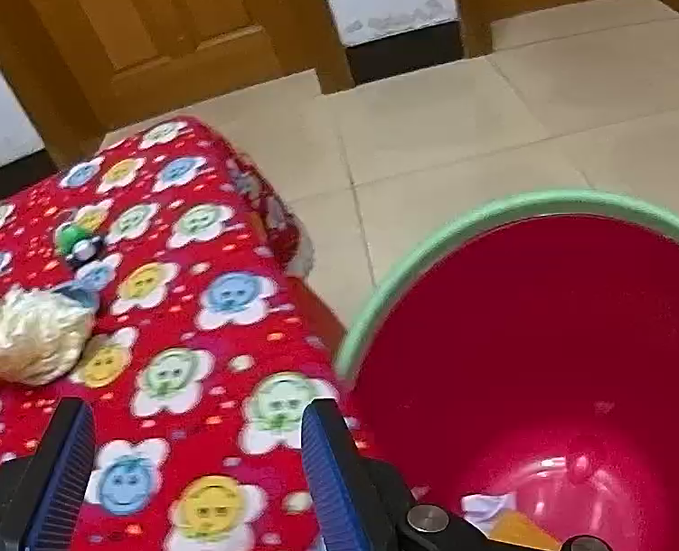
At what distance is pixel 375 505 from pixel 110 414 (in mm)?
186

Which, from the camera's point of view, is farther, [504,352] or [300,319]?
[504,352]

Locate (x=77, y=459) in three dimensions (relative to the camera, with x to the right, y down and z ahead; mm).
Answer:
(-47, 35, 91)

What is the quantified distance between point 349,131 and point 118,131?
85.9 centimetres

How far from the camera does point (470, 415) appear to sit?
1.275ft

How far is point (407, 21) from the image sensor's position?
57.74 inches

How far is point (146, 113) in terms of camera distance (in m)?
1.761

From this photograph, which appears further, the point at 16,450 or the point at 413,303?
the point at 413,303

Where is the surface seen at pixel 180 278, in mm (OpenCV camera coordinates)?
(-84, 2, 287)

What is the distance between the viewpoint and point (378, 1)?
1.415 metres

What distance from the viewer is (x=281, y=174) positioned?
1.354 m

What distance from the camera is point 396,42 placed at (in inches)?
59.15

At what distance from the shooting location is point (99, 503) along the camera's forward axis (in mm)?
201

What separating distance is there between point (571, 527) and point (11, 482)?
414mm

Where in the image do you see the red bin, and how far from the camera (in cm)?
[569, 371], 37.7 cm

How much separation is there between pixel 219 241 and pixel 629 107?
129.7 cm

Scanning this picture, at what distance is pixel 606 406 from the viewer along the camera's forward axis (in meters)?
0.388

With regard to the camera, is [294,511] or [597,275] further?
[597,275]
